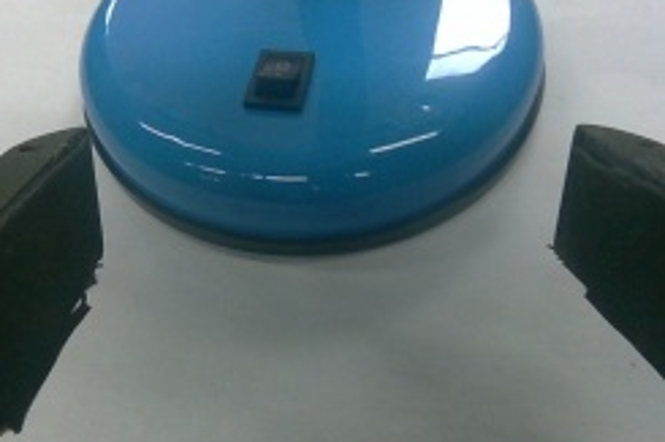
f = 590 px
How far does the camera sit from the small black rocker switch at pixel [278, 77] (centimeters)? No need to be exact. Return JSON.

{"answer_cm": 15}

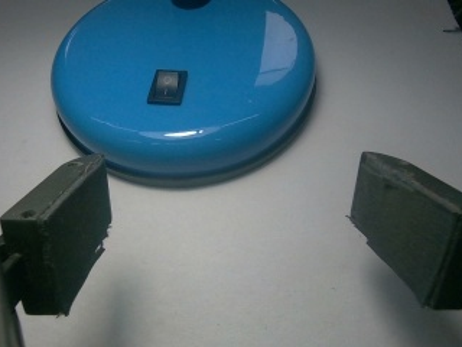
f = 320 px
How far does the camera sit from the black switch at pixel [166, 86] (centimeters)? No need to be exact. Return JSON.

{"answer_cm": 14}

